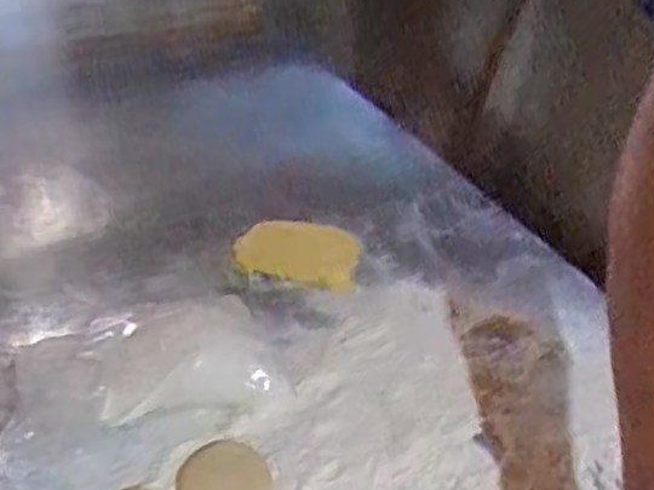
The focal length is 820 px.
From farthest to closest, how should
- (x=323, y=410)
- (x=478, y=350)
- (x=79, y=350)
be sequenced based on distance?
1. (x=478, y=350)
2. (x=323, y=410)
3. (x=79, y=350)

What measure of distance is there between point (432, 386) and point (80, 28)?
0.434 m

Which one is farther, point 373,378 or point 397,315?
point 397,315

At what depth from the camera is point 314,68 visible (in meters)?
0.926

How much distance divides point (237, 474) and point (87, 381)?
4.92 inches

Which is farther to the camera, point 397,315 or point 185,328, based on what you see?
point 397,315

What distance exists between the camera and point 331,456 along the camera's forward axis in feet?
1.951

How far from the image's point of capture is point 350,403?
0.631 meters

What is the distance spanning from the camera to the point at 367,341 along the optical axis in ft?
2.268

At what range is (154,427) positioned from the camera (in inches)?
23.61

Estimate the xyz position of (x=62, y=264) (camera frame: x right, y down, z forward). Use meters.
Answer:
(-0.244, 0.018, 0.745)

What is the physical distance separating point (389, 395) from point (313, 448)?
8.0 centimetres

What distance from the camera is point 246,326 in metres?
0.650

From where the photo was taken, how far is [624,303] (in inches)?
20.90

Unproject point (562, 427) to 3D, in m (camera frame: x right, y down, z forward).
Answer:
(0.184, 0.143, 0.645)

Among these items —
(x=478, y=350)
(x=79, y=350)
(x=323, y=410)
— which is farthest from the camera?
(x=478, y=350)

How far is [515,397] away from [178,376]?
10.80 inches

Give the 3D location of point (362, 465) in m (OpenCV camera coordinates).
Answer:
(0.026, 0.160, 0.592)

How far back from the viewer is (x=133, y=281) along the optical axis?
2.430 feet

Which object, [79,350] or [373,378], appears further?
[373,378]

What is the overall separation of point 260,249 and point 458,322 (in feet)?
0.631

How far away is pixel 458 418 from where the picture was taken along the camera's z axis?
2.096 ft

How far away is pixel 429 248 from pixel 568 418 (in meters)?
0.239
